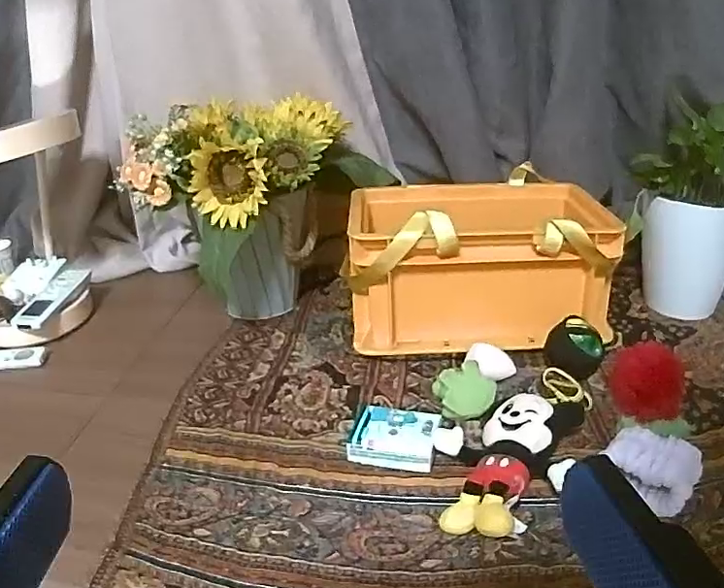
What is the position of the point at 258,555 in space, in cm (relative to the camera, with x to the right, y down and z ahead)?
(-7.3, 19.2, 40.2)

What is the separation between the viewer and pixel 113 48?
29.46 inches

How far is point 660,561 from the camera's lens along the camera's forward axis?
0.077 metres

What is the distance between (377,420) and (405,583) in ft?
0.522

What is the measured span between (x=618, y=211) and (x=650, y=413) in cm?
45.8

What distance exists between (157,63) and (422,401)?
1.883 feet

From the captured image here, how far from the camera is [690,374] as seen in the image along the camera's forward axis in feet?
1.898

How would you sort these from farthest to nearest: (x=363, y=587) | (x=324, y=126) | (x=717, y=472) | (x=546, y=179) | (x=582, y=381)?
(x=546, y=179) → (x=324, y=126) → (x=582, y=381) → (x=717, y=472) → (x=363, y=587)

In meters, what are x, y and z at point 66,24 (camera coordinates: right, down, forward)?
(-0.435, -0.405, 0.747)

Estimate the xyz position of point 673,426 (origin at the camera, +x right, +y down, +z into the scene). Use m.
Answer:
(0.287, 0.121, 0.485)

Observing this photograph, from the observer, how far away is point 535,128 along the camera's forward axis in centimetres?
79.2

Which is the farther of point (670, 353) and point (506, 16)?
point (506, 16)

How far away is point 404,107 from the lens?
850 mm

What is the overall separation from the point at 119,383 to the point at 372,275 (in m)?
0.306

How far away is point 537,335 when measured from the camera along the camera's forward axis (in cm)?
64.4

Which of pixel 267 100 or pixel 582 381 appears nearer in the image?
pixel 582 381

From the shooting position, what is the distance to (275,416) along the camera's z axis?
557mm

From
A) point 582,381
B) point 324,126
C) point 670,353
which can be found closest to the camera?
point 670,353

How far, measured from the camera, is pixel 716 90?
2.139ft

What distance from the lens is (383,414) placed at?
1.680ft

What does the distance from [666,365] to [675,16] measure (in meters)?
0.471

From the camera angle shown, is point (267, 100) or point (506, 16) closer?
point (506, 16)

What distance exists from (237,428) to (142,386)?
0.147 m
